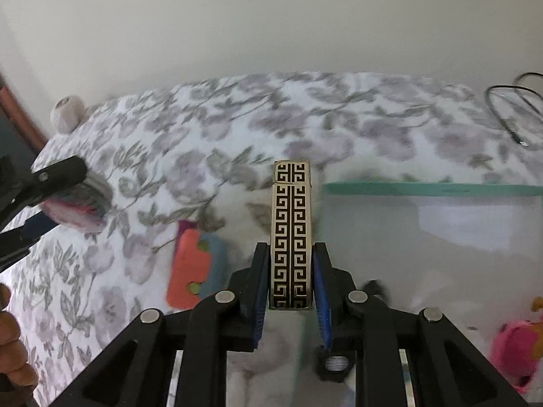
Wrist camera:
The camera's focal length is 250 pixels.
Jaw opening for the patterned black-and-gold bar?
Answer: 19 mm
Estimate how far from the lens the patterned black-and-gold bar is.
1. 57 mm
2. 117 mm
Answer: 2.
